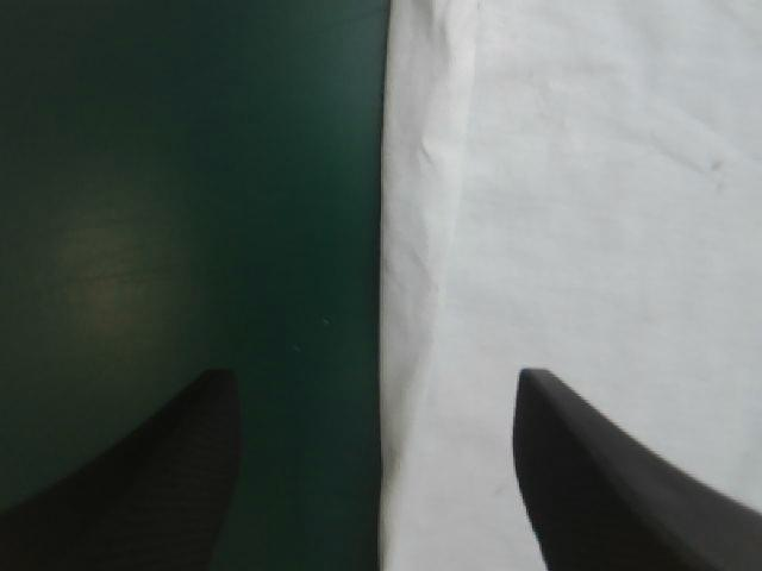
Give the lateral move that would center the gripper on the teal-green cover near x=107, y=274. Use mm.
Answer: Left 89 millimeters
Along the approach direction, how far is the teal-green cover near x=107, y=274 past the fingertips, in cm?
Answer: 8.1 centimeters
